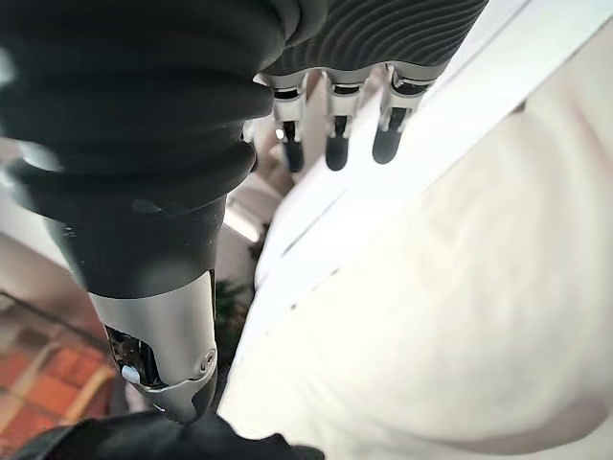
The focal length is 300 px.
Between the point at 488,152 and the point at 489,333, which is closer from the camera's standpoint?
the point at 489,333

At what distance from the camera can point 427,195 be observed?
2.029ft

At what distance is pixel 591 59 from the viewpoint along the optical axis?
468 mm

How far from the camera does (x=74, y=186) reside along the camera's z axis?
0.162 feet

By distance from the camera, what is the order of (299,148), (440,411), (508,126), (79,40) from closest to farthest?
(79,40)
(299,148)
(440,411)
(508,126)

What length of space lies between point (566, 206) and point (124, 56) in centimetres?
51.2

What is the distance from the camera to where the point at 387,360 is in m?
0.50

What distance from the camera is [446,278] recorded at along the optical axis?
0.47m

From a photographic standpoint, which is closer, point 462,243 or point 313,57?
point 313,57

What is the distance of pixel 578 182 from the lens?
0.39m

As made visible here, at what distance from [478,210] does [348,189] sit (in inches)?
21.28

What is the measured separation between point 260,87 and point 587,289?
0.44m

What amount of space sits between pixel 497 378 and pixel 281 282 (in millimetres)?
741

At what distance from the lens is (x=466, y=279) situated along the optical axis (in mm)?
444

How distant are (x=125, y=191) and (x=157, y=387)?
0.177ft

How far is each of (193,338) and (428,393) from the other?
1.552 ft

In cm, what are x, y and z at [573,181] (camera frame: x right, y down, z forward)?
(36.8, -7.9, 39.8)

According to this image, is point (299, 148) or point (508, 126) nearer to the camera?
point (299, 148)

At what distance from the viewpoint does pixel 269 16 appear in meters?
0.06

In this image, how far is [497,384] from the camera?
0.39 metres

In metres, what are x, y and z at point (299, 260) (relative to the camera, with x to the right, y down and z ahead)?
(0.026, 0.059, 1.027)

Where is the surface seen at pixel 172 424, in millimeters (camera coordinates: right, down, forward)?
(-76, 116, 195)

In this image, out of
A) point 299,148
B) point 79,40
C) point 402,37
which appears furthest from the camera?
point 299,148
